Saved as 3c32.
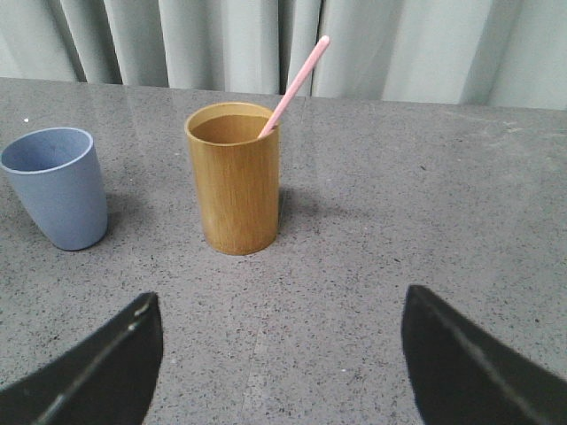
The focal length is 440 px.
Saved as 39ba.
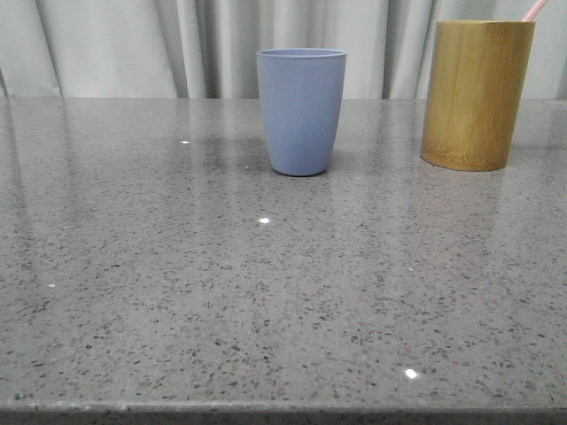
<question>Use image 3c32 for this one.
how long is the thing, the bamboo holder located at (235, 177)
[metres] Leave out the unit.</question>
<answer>0.145</answer>
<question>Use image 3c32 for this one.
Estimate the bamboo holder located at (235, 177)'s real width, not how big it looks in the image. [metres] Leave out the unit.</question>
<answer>0.076</answer>
